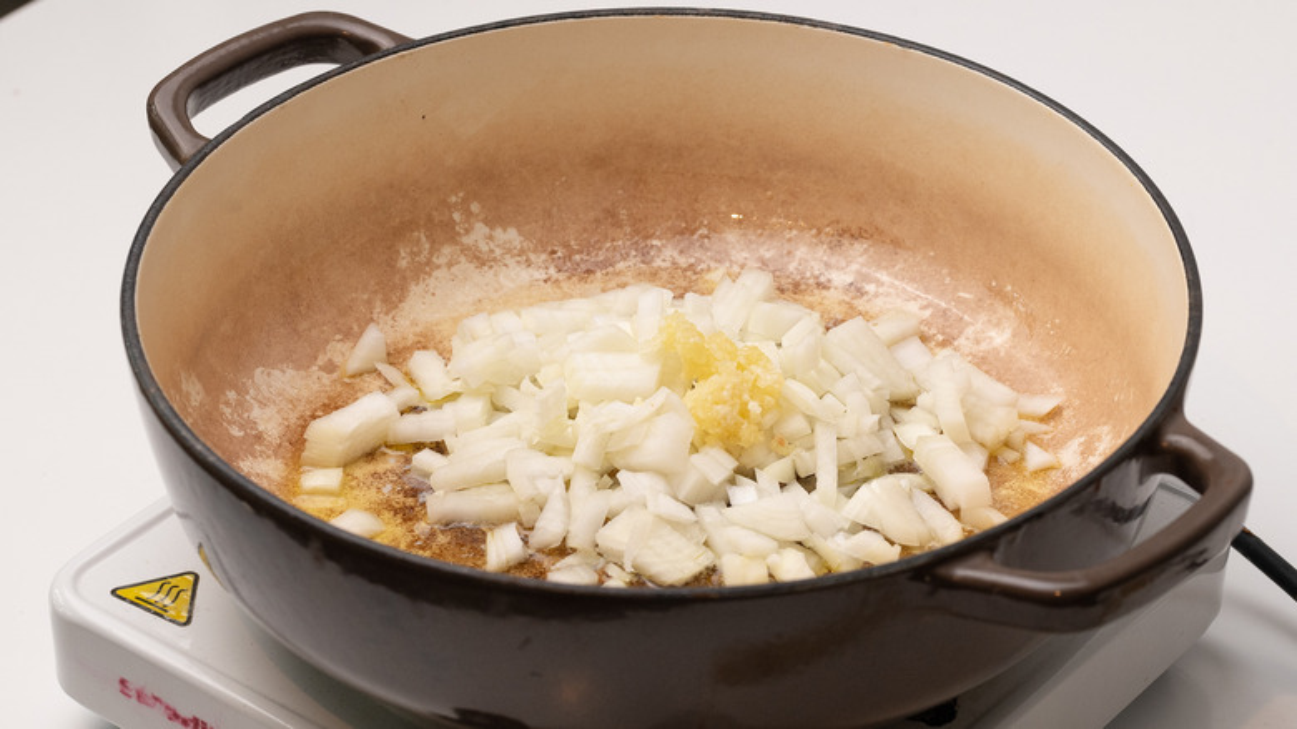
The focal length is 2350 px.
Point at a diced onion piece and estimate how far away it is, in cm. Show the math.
Position in the image: (348, 431)
Opposite edges: (301, 460), (394, 405)
Span in the image = sqrt((394 - 301)**2 + (460 - 405)**2) = 108 px
Actual span ~ 3.1 cm
Depth = focal length * actual span / span in the image = 2350 * 3.1 / 108 = 67.5 cm
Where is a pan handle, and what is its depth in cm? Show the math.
Position in the image: (1123, 570)
Opposite edges: (973, 616), (1249, 480)
Span in the image = sqrt((1249 - 973)**2 + (616 - 480)**2) = 308 px
Actual span ~ 6.9 cm
Depth = focal length * actual span / span in the image = 2350 * 6.9 / 308 = 52.6 cm
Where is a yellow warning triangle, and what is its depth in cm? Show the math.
Position in the image: (163, 596)
Opposite edges: (113, 595), (193, 598)
Span in the image = sqrt((193 - 113)**2 + (598 - 595)**2) = 80 px
Actual span ~ 2.1 cm
Depth = focal length * actual span / span in the image = 2350 * 2.1 / 80 = 61.7 cm
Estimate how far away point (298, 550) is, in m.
0.531
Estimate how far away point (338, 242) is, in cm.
72.6
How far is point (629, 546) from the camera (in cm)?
61.4
